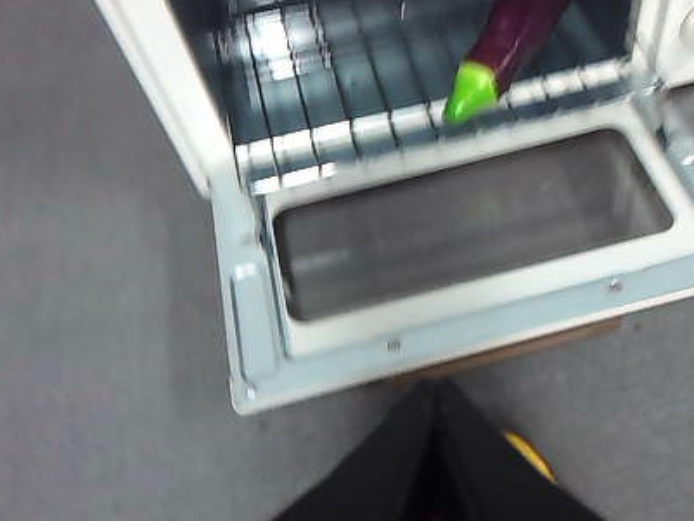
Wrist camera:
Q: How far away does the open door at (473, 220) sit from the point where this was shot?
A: 0.496 metres or so.
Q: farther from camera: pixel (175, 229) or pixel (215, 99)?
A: Probably pixel (175, 229).
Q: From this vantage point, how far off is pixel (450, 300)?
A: Somewhere near 0.417 metres.
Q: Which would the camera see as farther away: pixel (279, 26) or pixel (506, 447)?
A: The farther one is pixel (279, 26).
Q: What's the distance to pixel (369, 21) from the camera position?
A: Roughly 0.558 metres.
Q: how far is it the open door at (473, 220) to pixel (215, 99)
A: I'd say 0.173 metres.
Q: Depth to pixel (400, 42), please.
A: 0.547 metres from the camera.
